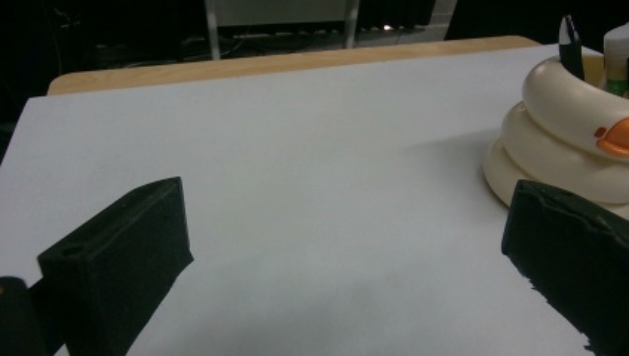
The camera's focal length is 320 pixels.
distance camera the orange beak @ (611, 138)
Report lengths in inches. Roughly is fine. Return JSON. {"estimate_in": 7}
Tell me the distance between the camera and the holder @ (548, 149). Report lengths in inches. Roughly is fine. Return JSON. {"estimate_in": 8}
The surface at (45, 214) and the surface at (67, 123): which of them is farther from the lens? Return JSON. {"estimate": "surface at (67, 123)"}
